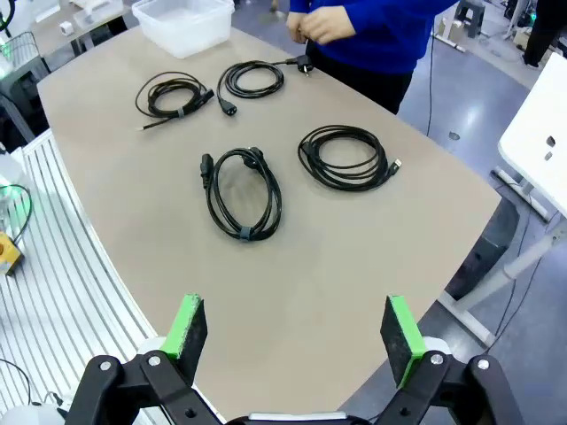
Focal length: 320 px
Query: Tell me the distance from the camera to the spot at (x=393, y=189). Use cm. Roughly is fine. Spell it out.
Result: Fifty-two centimetres.
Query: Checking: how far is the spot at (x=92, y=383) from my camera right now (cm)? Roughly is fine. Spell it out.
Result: Eight centimetres.
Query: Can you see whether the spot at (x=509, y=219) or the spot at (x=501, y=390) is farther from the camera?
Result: The spot at (x=509, y=219).
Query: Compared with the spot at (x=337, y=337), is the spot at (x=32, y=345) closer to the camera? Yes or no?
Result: No.
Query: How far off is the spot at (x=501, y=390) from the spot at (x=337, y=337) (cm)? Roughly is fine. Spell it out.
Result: Thirty-four centimetres.
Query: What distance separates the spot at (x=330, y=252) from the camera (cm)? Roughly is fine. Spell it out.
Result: Forty-six centimetres.
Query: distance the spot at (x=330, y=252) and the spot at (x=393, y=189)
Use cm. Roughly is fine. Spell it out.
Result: Seventeen centimetres.
